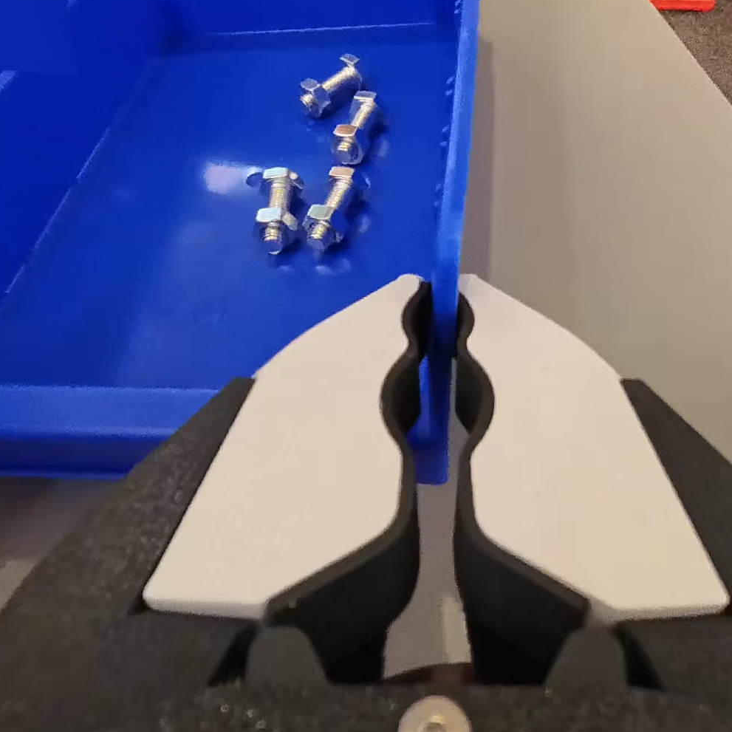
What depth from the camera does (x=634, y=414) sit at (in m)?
0.08

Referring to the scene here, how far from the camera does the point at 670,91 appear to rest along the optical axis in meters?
0.26

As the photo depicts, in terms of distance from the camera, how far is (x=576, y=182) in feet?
0.80

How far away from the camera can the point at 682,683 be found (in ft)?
0.18

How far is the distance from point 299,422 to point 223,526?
0.02m

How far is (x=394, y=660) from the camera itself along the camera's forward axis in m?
0.17

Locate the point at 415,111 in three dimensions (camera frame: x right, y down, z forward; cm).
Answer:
(2.7, -12.7, 28.5)

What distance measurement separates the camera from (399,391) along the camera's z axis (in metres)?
0.10

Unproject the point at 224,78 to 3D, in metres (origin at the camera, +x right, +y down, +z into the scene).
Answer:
(-0.074, -0.159, 0.328)

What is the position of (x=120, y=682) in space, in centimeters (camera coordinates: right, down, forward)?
(-2.2, 2.9, 6.2)

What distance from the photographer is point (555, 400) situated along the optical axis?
88mm

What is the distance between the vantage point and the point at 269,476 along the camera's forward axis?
0.08 meters

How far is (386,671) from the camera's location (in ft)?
0.54
